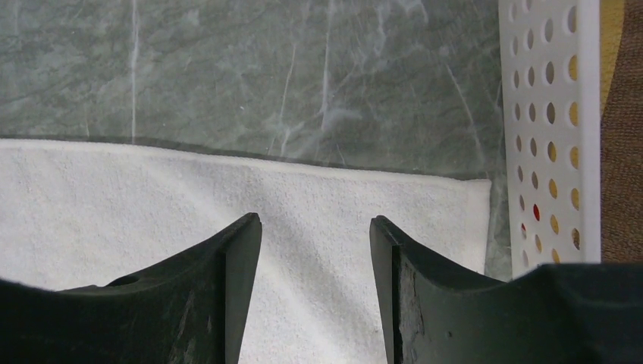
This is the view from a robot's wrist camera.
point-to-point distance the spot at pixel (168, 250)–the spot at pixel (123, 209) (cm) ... 4
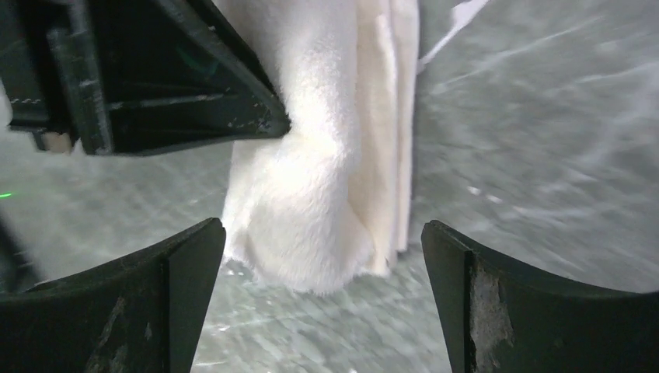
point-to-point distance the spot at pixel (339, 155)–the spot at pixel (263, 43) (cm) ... 6
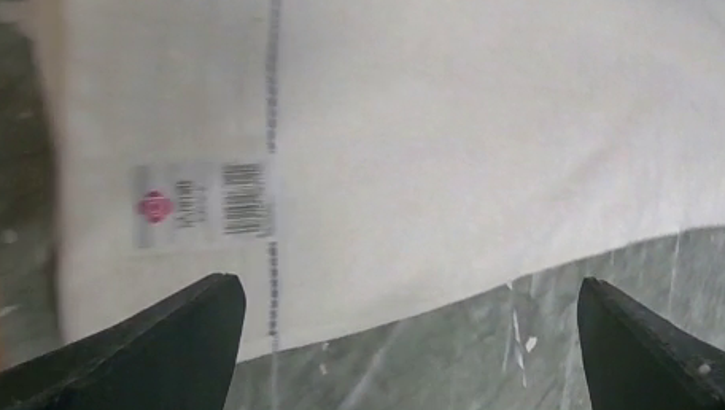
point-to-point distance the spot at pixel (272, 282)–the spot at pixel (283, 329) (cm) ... 2
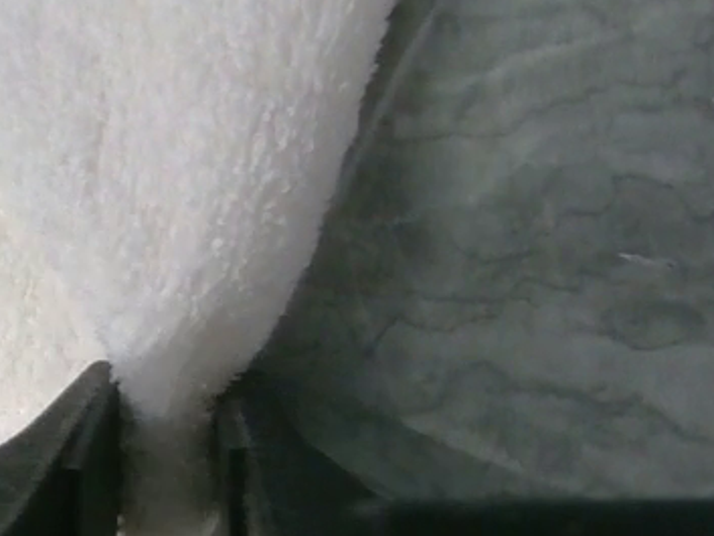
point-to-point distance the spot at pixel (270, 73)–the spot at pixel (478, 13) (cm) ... 3
